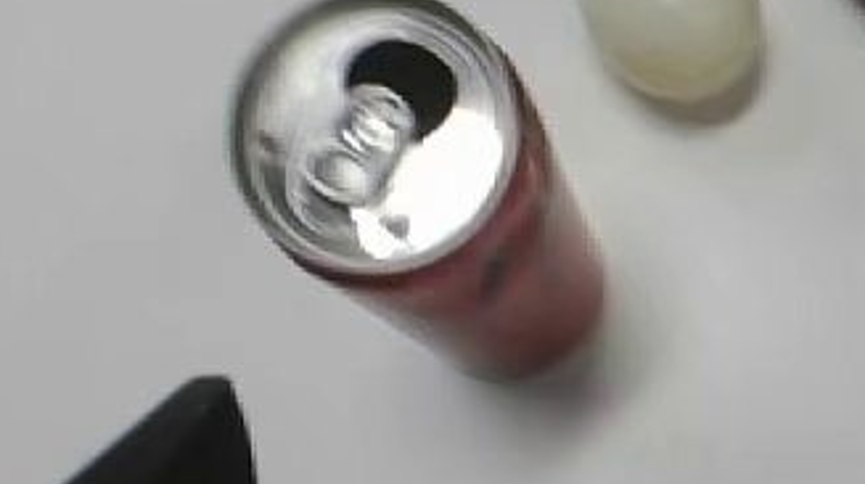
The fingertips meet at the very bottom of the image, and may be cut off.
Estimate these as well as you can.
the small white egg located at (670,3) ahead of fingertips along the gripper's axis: 21.0cm.
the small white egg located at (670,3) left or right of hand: Right.
